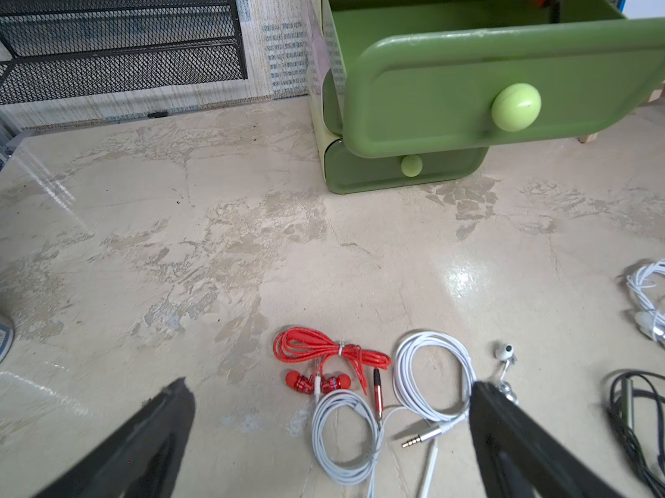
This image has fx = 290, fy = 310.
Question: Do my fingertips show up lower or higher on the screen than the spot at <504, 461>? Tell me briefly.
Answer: The fingertips are higher in the picture.

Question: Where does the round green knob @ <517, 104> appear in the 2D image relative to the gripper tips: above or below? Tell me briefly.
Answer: In the 2D image, the round green knob @ <517, 104> is above the gripper tips.

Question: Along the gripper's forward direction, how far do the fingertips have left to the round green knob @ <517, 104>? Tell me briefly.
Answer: 10.6 cm more.

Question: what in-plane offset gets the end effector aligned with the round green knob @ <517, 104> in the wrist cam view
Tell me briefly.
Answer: Approximately 10.0 cm to the right and 7.6 cm up.

